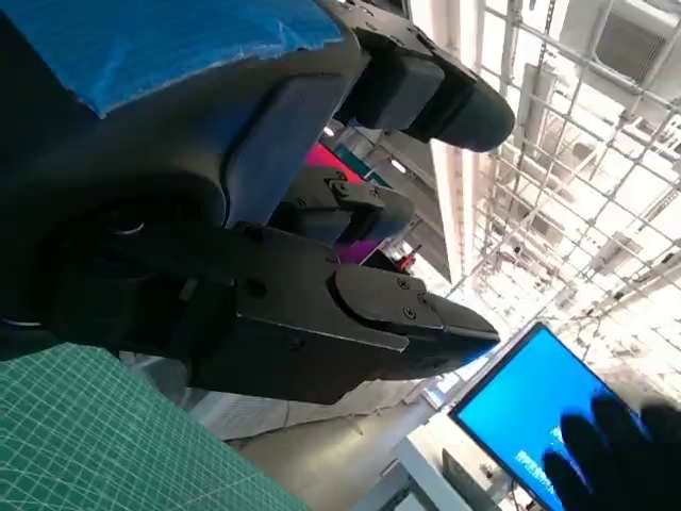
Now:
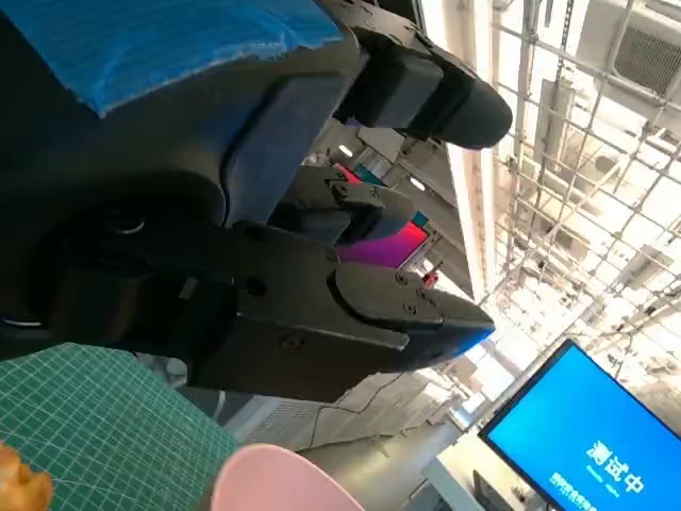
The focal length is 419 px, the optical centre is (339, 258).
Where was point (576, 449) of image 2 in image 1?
[540, 428]
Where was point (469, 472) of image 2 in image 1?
[438, 450]
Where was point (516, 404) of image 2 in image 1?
[487, 384]
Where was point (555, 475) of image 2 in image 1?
[521, 453]
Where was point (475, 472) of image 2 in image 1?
[444, 450]
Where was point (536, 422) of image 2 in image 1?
[505, 402]
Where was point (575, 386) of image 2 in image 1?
[543, 368]
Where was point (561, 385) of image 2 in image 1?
[530, 367]
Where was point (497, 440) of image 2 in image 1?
[467, 419]
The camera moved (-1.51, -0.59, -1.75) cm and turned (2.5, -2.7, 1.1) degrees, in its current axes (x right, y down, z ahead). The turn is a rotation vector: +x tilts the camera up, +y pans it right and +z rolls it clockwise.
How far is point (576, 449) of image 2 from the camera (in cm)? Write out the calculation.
Match in image 1: (540, 428)
Lens distortion: small
With the camera's turn undone = (540, 428) rotated by (-2.5, 2.7, -1.1) degrees = (573, 450)
Disparity in x = 573 - 576 = -3 px, too small to triangulate
Depth by eye ≈ 100.5 cm
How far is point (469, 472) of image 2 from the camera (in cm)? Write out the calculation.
Match in image 1: (438, 450)
Lens distortion: small
With the camera's turn undone = (438, 450) rotated by (-2.5, 2.7, -1.1) degrees = (465, 473)
Disparity in x = 465 - 469 = -4 px, too small to triangulate
Depth by eye ≈ 105.6 cm
